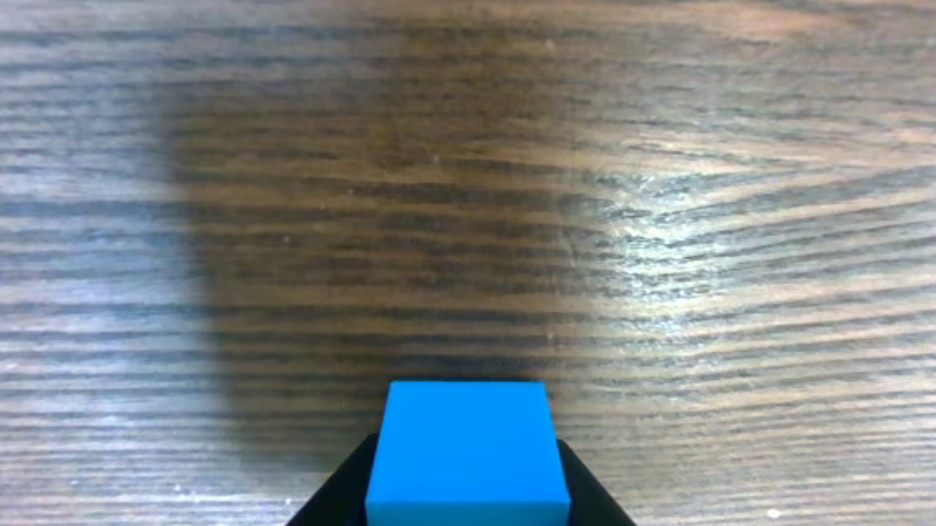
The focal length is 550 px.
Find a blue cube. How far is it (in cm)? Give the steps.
Position in the image: (468, 496)
Opposite edges: (369, 487), (566, 487)
Size in pixels = 566 − 369 = 197 px
True size ≈ 2.6 cm
Distance from the camera = focal length × true size ÷ size in pixels = 550 × 2.6 ÷ 197 = 7.3 cm
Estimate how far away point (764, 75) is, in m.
0.071
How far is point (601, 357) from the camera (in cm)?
9.1
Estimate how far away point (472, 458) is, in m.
0.075
